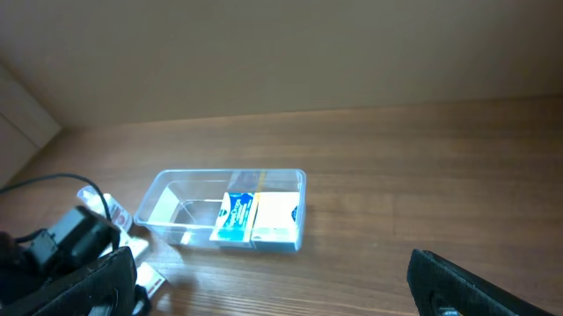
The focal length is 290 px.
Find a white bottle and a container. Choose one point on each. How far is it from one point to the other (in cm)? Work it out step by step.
White bottle: at (121, 219), depth ≈ 62.1 cm
Container: at (209, 207), depth ≈ 63.7 cm
Difference across the image ≈ 19.1 cm
Depth difference = 63.7 - 62.1 = 1.6 cm
Total distance = sqrt(difference across the image^2 + depth difference^2) = sqrt(19.1^2 + 1.6^2) = 19.2 cm
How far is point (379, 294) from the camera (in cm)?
44.7
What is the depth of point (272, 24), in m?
0.645
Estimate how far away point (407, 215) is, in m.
0.531
